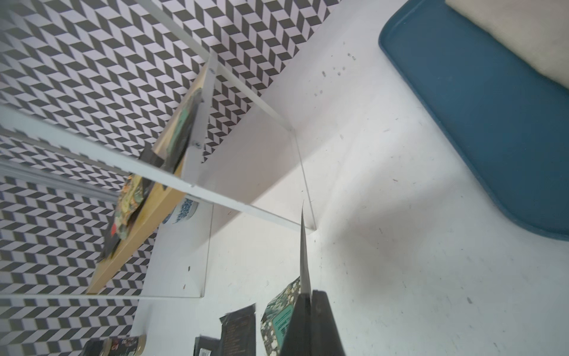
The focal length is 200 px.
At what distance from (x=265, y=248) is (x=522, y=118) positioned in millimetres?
295

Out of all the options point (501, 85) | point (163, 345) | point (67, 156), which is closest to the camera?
point (501, 85)

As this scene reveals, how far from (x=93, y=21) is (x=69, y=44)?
0.077 meters

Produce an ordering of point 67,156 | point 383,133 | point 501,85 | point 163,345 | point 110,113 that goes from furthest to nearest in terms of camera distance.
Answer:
point 67,156, point 110,113, point 163,345, point 383,133, point 501,85

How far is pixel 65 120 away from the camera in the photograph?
0.519 m

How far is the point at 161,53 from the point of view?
452 mm

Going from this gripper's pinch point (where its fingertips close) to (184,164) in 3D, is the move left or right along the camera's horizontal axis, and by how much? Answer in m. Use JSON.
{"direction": "left", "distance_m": 0.089}

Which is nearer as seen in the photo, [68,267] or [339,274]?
[339,274]

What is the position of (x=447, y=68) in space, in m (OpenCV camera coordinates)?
(0.157, -0.116, 0.208)

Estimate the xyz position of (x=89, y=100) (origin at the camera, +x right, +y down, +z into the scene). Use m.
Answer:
(-0.518, -0.198, 0.494)

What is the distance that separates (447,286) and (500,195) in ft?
0.243

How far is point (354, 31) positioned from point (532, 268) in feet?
1.227

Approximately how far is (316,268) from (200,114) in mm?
192

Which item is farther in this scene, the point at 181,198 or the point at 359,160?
the point at 359,160

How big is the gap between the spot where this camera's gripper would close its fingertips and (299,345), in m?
0.033

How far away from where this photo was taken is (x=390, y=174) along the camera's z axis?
210mm

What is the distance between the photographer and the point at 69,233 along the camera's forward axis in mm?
597

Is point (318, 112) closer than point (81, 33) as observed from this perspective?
Yes

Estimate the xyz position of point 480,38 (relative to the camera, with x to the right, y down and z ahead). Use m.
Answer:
(0.180, -0.136, 0.196)

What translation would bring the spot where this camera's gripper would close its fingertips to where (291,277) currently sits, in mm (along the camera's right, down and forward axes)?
(-12, 54, 150)

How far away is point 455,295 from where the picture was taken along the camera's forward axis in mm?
145

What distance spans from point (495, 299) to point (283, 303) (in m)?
0.192

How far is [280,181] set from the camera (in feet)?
1.074

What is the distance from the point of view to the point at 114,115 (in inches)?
20.88

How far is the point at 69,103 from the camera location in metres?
0.490

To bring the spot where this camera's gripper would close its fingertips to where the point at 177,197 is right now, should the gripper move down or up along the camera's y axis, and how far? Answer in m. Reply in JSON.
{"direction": "up", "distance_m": 0.042}

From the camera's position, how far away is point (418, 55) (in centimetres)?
23.7
